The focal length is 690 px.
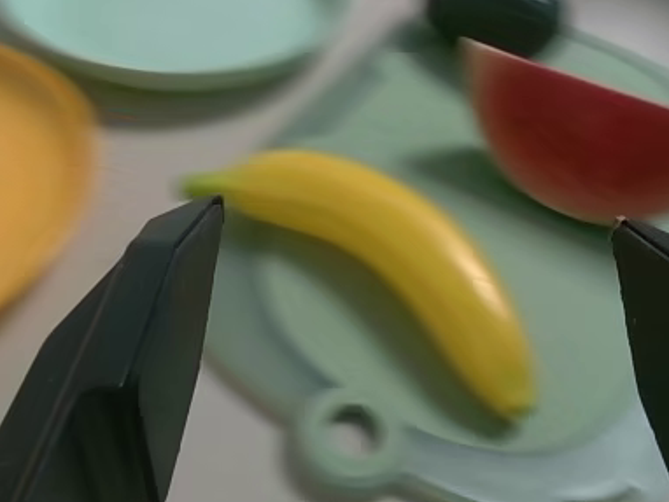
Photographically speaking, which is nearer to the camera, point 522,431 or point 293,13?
point 522,431

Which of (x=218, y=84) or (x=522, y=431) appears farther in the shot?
(x=218, y=84)

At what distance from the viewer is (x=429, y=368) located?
0.843 feet

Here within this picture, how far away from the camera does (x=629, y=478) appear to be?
9.30 inches

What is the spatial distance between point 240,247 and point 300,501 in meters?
0.105

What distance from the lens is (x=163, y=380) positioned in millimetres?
95

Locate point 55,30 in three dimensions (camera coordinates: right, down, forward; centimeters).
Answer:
(-14.8, -11.8, 36.4)

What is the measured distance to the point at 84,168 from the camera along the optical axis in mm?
280

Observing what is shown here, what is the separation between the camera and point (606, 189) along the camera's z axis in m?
0.292

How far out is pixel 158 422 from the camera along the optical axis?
0.092 m

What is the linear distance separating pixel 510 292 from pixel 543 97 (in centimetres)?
8.6

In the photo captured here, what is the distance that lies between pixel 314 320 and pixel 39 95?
16.7 centimetres

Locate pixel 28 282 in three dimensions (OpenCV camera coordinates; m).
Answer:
(-0.115, 0.011, 0.267)

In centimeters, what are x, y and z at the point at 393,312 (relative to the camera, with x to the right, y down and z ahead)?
(2.3, 2.3, 27.2)

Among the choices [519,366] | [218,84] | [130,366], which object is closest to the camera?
[130,366]

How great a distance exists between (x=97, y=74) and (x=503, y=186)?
0.670 ft

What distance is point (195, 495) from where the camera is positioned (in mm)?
223

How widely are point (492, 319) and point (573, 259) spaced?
7.8cm

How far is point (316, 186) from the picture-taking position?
0.897 feet

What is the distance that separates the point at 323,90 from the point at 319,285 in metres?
0.134

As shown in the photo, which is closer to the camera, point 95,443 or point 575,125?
point 95,443

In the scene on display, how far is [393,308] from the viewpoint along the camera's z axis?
27.3cm

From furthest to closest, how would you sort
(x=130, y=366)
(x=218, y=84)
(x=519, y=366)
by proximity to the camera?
(x=218, y=84) → (x=519, y=366) → (x=130, y=366)
